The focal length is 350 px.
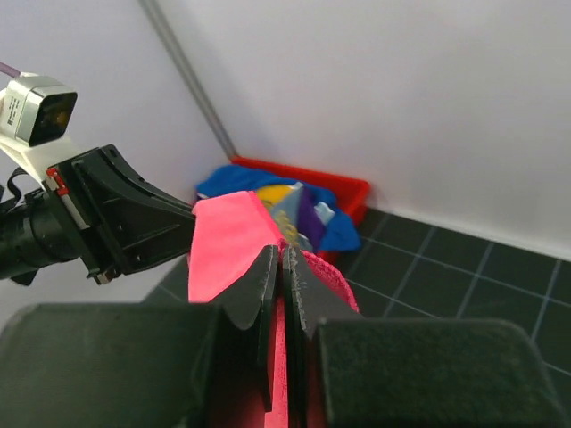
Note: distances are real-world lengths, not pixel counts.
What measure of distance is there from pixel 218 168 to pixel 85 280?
0.440 metres

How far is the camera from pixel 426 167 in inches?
25.45

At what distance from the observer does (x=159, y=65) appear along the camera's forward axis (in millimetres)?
800

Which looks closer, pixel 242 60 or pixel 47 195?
pixel 47 195

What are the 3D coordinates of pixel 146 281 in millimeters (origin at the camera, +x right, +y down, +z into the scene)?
(-361, 174, 896)

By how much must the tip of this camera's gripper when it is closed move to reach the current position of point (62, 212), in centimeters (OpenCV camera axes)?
(-16.6, -1.9, 11.1)

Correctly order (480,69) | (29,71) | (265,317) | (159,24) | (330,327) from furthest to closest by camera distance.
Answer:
(159,24) > (29,71) > (480,69) > (265,317) > (330,327)

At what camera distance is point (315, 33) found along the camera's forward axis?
1.910 feet

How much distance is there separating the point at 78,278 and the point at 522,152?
2.932 feet

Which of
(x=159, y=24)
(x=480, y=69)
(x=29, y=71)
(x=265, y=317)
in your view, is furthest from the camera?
(x=159, y=24)

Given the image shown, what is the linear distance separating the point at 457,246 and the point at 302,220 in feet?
1.009

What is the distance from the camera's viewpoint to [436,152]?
610mm

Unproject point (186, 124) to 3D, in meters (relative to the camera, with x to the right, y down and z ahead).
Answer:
(-0.256, -0.229, 0.894)

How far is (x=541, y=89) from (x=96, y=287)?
919mm

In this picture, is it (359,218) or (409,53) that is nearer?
(409,53)

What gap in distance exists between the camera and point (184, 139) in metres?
0.899

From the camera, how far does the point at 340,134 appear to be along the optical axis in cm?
71.9

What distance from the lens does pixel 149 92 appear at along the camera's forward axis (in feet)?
2.623

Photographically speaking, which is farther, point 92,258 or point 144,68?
point 144,68

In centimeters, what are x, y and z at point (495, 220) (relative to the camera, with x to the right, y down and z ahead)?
(38.5, 1.3, 64.0)

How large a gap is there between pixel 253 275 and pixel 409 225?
0.694m

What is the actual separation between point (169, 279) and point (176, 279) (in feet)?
0.075

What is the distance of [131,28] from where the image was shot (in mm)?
737

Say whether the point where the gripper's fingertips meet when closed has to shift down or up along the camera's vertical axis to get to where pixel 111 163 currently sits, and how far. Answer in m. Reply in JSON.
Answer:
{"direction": "up", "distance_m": 0.057}

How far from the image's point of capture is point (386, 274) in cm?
68.6

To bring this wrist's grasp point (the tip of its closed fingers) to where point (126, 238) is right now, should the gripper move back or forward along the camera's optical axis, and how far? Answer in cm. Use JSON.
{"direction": "forward", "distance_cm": 13.2}

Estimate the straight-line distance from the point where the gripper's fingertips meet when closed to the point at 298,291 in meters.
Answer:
0.054
